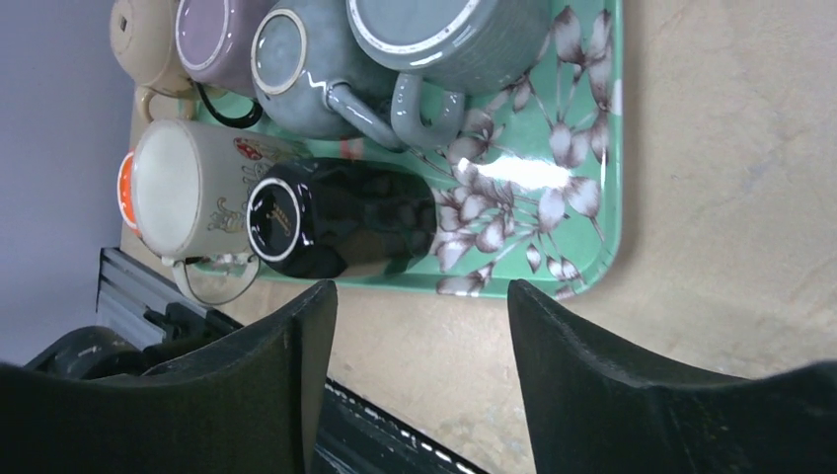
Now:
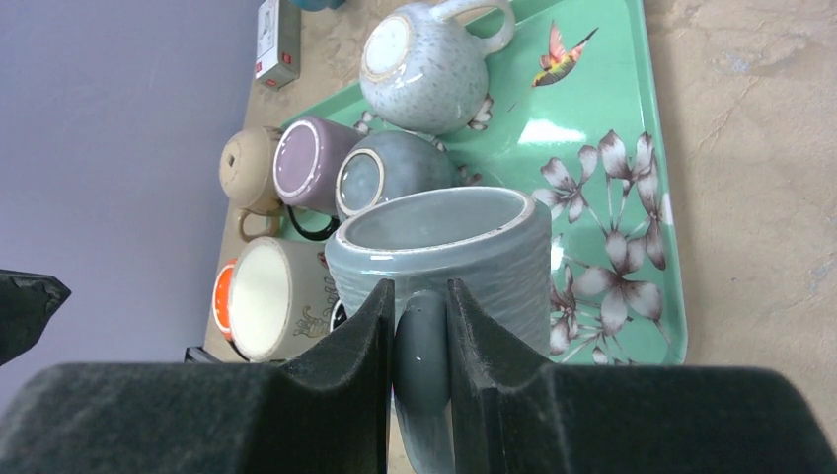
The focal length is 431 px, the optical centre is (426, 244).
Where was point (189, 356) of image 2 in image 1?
[105, 258]
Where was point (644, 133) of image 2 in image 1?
[602, 11]
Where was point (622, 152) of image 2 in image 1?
[577, 32]
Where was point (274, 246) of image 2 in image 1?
[180, 127]
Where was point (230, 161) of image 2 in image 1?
[122, 24]
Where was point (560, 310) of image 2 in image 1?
[497, 207]
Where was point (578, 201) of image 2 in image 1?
[525, 88]
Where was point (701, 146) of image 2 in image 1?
[661, 28]
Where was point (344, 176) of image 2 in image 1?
[260, 43]
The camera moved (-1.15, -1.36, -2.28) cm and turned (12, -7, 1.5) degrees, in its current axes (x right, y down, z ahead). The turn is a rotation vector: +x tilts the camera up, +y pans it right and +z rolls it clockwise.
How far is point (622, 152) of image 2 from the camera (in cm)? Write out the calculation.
Same point in image 1: (577, 32)
Lens distortion: small
Without the rotation = (577, 32) rotated by (-12, 7, -1.5) degrees = (620, 123)
Parallax in y = 123 - 152 = -29 px
Pixels from centre = 123 - 244 = -121 px
Depth = (focal length * move down - pixels from centre * move ahead) / parallax = (431 * (-1.36) - (-121) * (-2.28)) / (-29) = (-586.16 - 275.88) / (-29) = -862.04 / (-29) = 29.7 cm
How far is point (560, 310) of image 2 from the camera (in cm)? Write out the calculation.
Same point in image 1: (497, 207)
Lens distortion: small
Without the rotation = (497, 207) rotated by (-12, 7, -1.5) degrees = (553, 295)
Parallax in y = 295 - 310 = -15 px
Pixels from centre = 295 - 244 = 51 px
Depth = (focal length * move down - pixels from centre * move ahead) / parallax = (431 * (-1.36) - 51 * (-2.28)) / (-15) = (-586.16 - (-116.28)) / (-15) = -469.88 / (-15) = 31.3 cm
